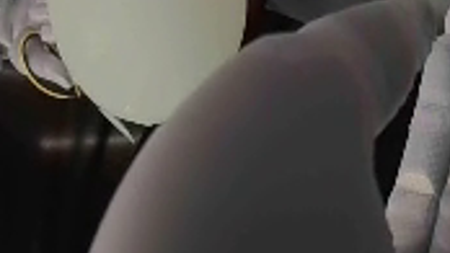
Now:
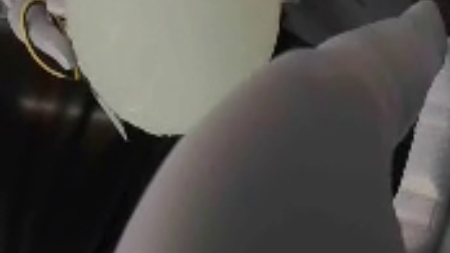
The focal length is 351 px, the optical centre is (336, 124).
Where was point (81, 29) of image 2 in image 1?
[66, 44]
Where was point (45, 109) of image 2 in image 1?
[63, 145]
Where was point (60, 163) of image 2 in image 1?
[83, 192]
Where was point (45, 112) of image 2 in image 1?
[63, 148]
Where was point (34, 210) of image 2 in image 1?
[65, 242]
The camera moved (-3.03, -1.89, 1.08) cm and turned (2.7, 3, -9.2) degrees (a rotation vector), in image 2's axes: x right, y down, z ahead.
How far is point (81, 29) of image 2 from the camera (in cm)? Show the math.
In image 1: (66, 44)
Lens distortion: too large to triangulate
Depth ≈ 19.3 cm
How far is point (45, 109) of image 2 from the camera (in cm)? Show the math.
In image 1: (63, 145)
Lens distortion: too large to triangulate
Depth ≈ 101.0 cm
